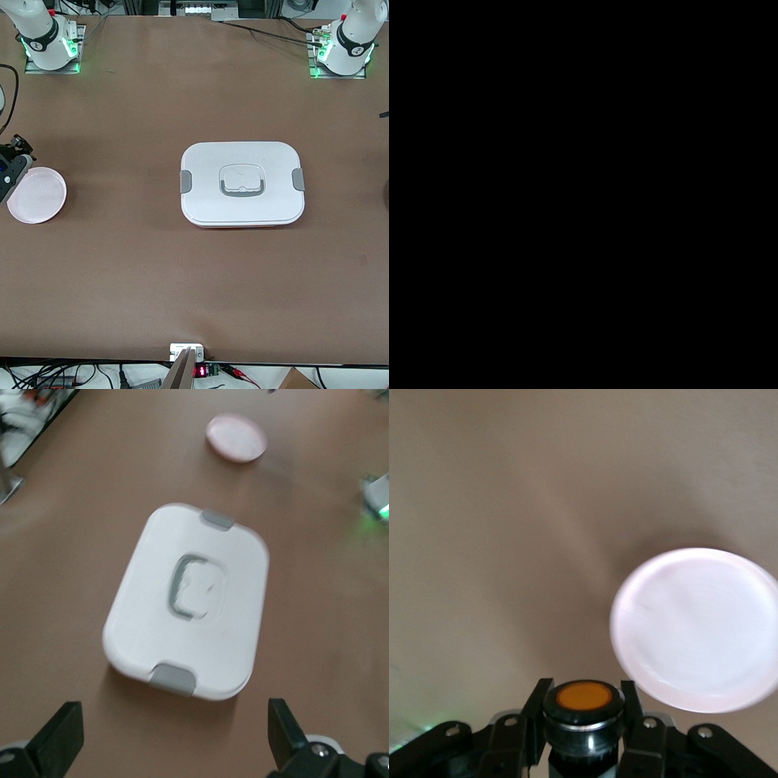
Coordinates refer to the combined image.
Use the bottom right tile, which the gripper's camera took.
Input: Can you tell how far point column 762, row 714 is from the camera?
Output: 32.7 centimetres
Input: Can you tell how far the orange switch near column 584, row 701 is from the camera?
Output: 12.7 centimetres
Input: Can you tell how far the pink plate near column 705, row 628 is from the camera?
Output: 32.3 centimetres
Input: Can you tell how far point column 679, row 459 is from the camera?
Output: 30.2 centimetres
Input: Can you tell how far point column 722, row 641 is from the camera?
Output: 31.9 centimetres
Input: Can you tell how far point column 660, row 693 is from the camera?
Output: 35.4 centimetres
